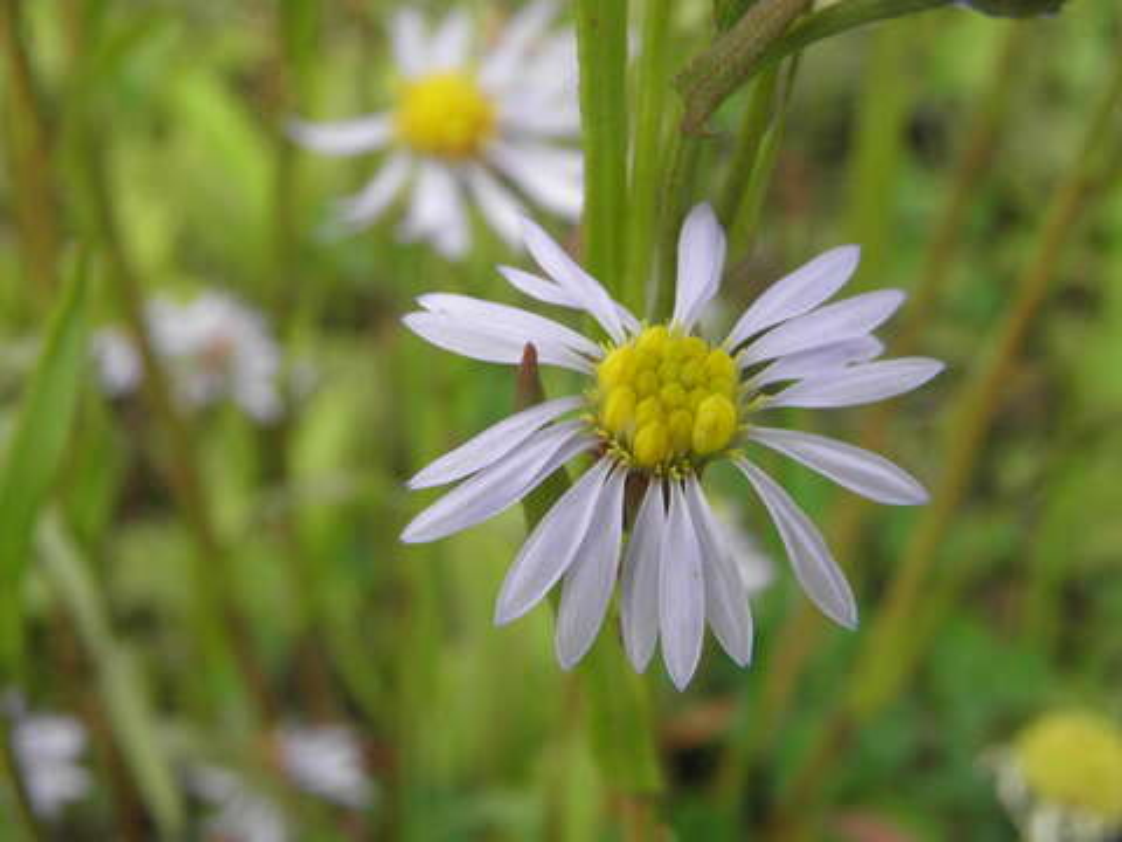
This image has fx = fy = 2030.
The distance between the lens and the blurred white flower at <202, 354> is 10.9 inches.
The surface at <248, 214> is at a depth of 12.7 inches.
Measured in 3D, the distance from the blurred white flower at <202, 354> to the yellow disc floret at <667, 398> is 7.1 inches.
Comparing the yellow disc floret at <667, 398> and the surface at <445, 134>, the more distant object is the surface at <445, 134>.
Measured from the camera, the daisy-like flower at <665, 440> is 4.2 inches away.
From the lens, the white petal at <681, 592> is about 3.9 inches away.
The range offset of the surface at <377, 597> beyond the surface at <478, 571> is 1.7 inches.
In the real scene, the daisy-like flower at <665, 440> and the white petal at <681, 592> are separated by 0.4 inches, point to point.
